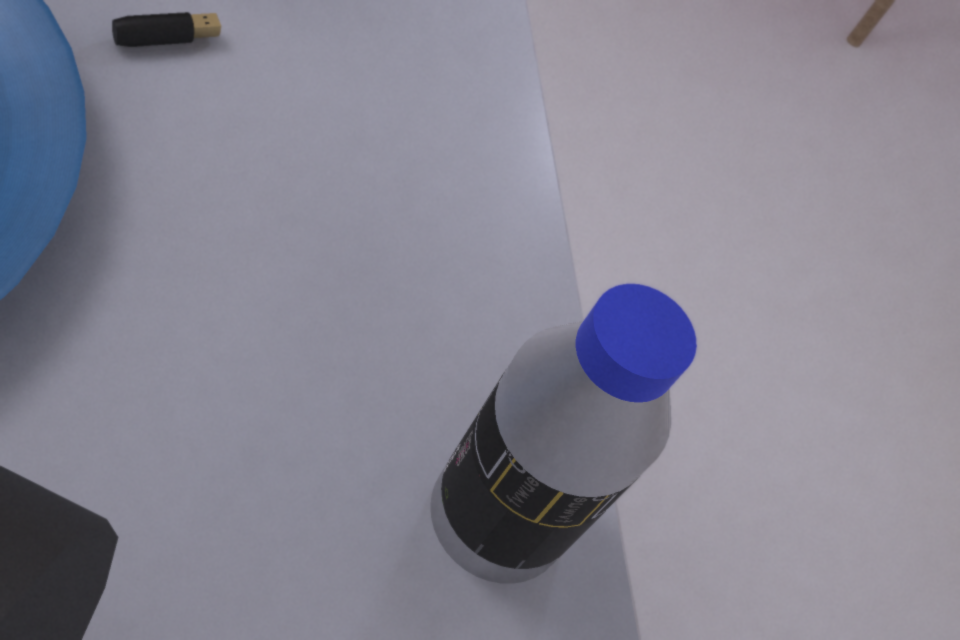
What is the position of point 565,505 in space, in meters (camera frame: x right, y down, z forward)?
(0.025, 0.055, 0.320)

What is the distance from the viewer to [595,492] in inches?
12.33

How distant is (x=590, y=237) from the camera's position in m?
1.512

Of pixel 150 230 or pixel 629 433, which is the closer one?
pixel 629 433

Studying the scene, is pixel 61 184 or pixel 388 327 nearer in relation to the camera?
pixel 61 184

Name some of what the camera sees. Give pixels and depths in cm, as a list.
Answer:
- plug (164, 28): 45.2 cm

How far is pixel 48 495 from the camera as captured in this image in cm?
15.1

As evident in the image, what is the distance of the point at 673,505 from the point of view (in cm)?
131.4

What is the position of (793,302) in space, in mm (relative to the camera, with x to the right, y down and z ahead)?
(454, -25, 1561)

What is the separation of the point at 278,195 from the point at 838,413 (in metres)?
1.196

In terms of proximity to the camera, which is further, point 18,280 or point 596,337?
point 18,280

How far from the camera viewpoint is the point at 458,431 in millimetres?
403

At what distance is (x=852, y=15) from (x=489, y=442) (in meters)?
1.919

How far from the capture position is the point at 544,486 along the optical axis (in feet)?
1.031

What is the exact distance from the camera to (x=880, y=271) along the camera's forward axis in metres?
1.652

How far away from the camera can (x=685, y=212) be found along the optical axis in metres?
1.595

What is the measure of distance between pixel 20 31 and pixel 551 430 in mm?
270

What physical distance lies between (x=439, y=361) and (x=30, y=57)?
195 millimetres
